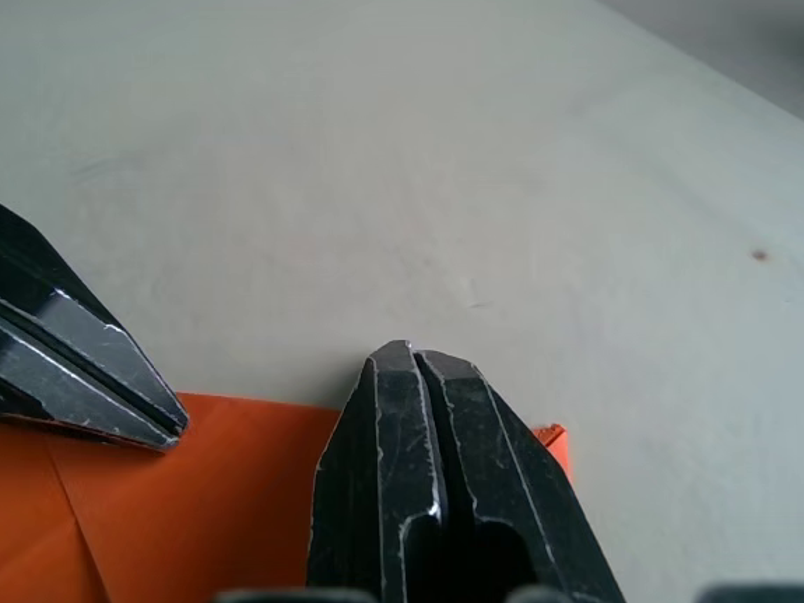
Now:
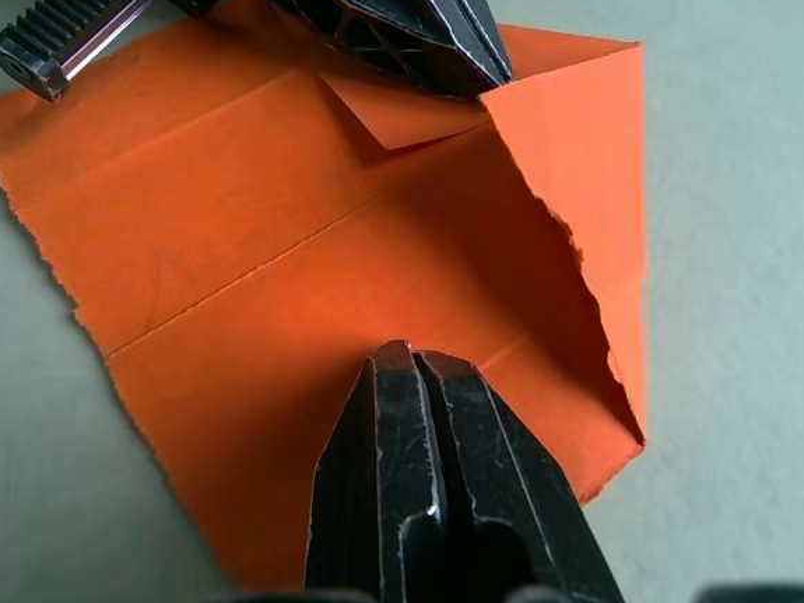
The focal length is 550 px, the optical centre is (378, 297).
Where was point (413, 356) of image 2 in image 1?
on the gripper
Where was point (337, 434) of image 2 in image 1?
on the gripper
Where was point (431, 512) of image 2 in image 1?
on the gripper
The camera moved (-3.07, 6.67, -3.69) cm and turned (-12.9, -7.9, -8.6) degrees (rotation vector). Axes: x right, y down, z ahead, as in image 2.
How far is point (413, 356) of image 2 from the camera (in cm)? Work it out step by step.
Same point in image 1: it moves with the camera, so can't triangulate
Depth by eye ≈ 9.3 cm
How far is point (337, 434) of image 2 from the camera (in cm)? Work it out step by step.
Same point in image 1: it moves with the camera, so can't triangulate
Depth by eye ≈ 7.3 cm
